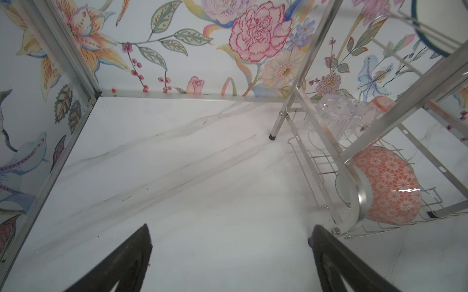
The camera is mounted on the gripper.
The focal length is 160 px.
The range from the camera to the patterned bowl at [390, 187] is 22 cm.
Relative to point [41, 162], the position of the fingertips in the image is lower.
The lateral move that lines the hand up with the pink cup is 33 cm right.
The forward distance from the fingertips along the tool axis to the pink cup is 29 cm.
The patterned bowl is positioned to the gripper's right.
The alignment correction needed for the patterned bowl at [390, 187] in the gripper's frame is 22 cm right and 6 cm down.
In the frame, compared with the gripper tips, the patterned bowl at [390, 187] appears higher.
